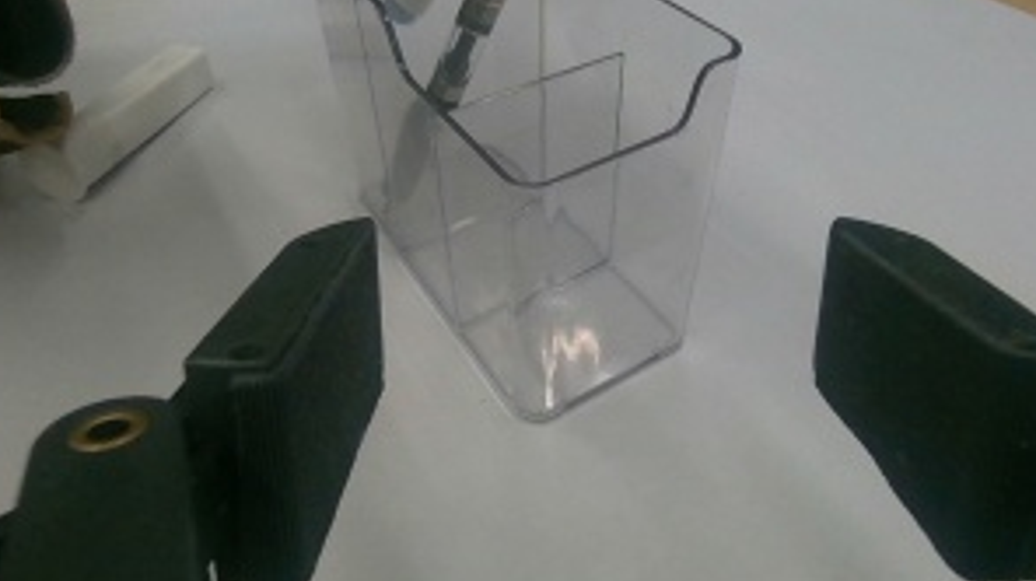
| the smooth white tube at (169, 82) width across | 0.9 inches. |
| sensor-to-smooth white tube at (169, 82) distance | 12.8 inches. |
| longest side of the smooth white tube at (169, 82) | 3.6 inches. |
